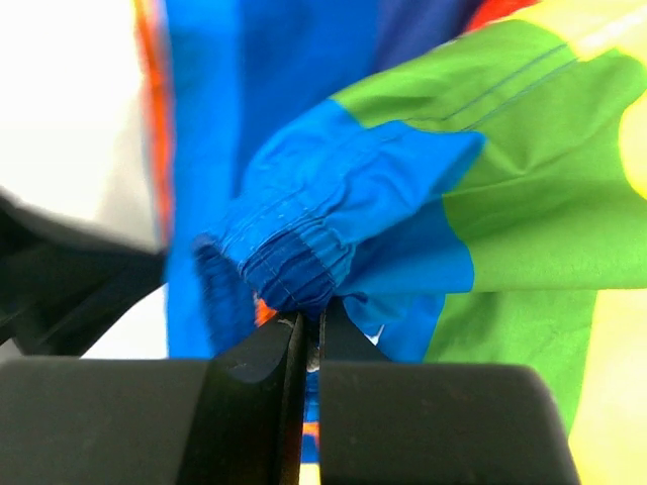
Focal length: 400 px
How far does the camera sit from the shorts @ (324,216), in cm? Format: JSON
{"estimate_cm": 12}
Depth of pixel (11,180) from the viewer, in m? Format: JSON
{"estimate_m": 0.22}
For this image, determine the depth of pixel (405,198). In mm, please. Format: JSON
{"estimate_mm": 138}
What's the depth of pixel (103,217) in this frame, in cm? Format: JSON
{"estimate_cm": 22}
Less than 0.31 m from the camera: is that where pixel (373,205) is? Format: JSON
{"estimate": true}
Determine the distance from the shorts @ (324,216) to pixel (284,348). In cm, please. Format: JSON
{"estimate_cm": 5}
